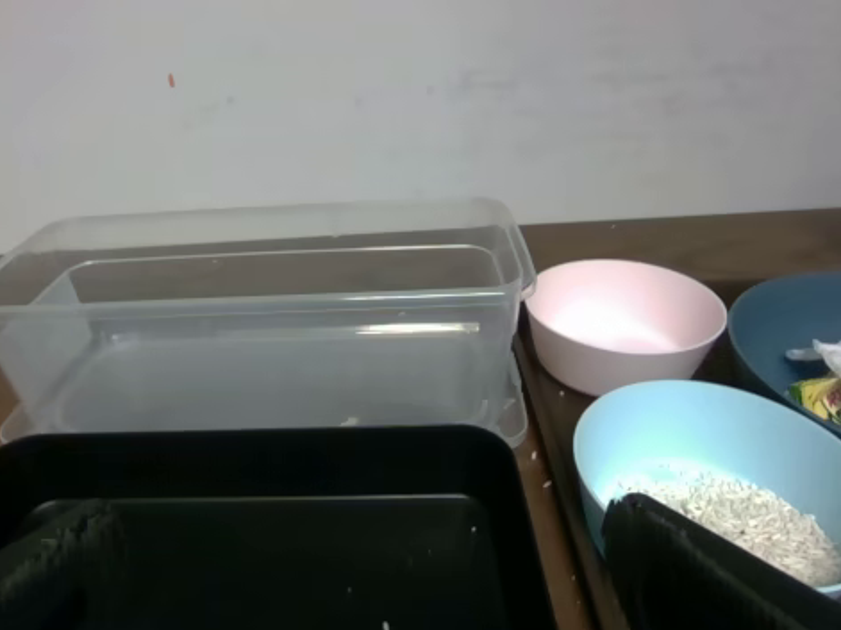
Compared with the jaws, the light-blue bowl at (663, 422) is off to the right.
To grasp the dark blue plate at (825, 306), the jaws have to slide right.
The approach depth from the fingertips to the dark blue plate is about 27.7 centimetres.
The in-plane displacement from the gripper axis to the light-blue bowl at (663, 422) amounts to 15.8 centimetres right and 10.7 centimetres down.
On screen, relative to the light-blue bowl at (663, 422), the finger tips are lower.
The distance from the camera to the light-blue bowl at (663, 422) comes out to 30.0 centimetres.
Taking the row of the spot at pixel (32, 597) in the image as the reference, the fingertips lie above it.
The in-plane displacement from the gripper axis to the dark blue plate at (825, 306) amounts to 30.9 centimetres right and 8.6 centimetres down.
